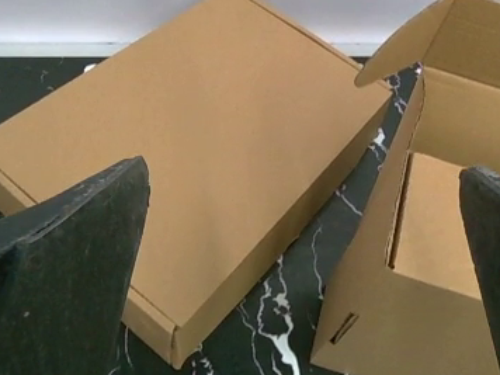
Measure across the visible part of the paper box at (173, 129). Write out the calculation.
True size ~ 19.4 cm
Opposite edges: (100, 63), (293, 239)
Apparent size = sqrt((293 - 100)**2 + (239 - 63)**2) = 261 px
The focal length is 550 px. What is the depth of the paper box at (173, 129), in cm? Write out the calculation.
Depth = focal length * true size / apparent size = 550 * 19.4 / 261 = 40.9 cm
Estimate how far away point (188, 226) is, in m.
0.340
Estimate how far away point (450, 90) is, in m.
0.322
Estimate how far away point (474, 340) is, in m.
0.255
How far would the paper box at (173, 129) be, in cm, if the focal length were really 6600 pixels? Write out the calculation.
Depth = focal length * true size / apparent size = 6600 * 19.4 / 261 = 490.6 cm
